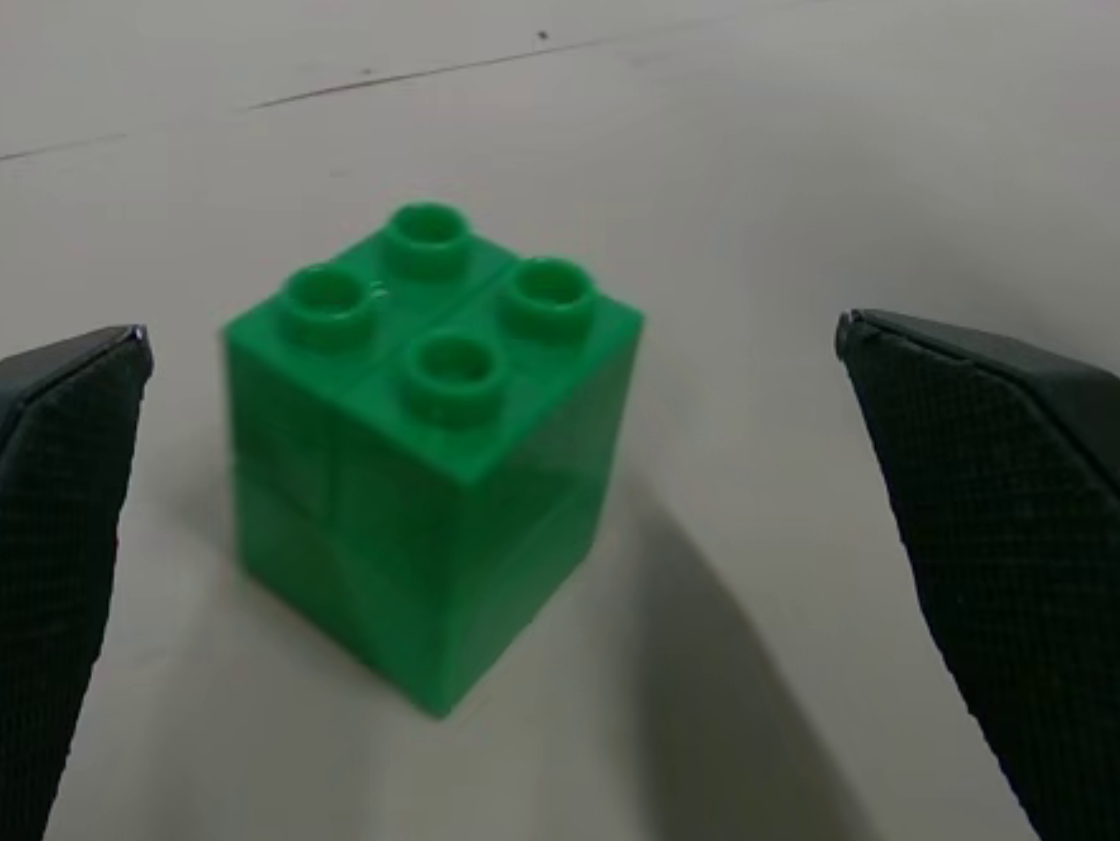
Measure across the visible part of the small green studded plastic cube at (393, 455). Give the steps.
True size: about 5.0 cm
Edge pixels: (282, 597), (549, 259)
Size in the image = sqrt((549 - 282)^2 + (597 - 259)^2) = 431 px
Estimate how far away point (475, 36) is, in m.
0.247
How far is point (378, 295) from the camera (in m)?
0.103
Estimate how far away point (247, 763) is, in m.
0.098
